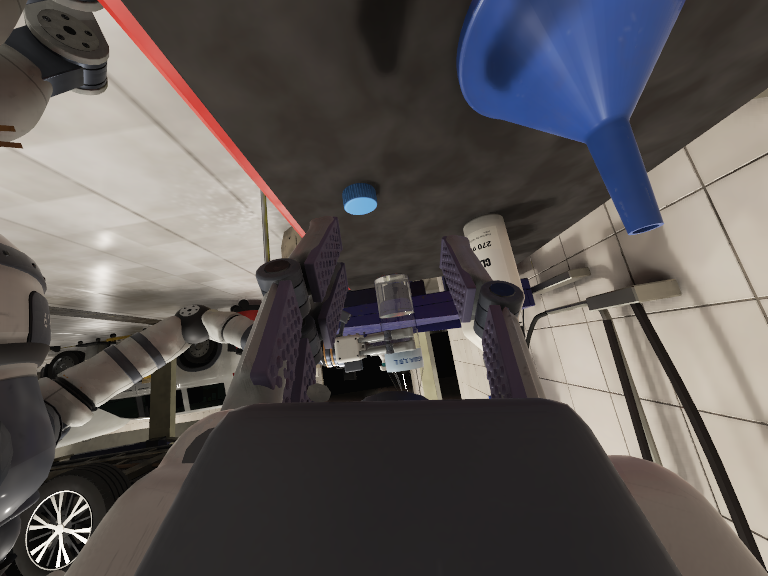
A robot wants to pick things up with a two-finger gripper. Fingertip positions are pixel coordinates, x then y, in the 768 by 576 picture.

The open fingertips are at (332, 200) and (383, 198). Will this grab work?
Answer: Yes

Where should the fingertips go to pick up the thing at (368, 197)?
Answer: [[332, 198], [385, 191]]

